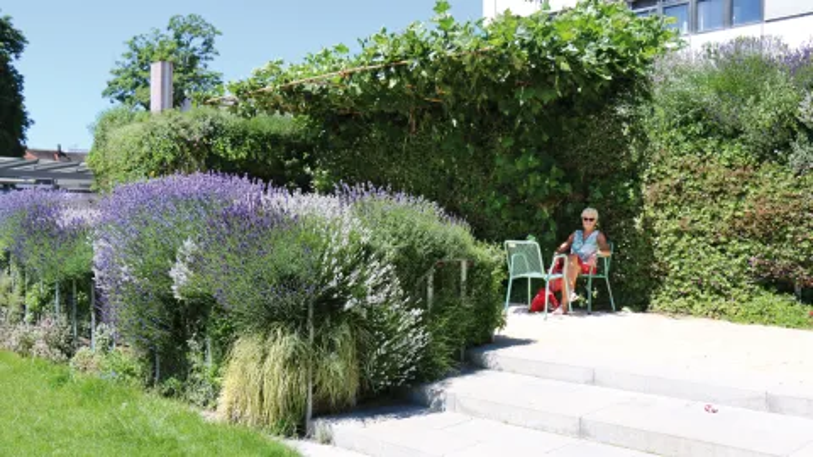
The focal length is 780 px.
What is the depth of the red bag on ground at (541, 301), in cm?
840.6
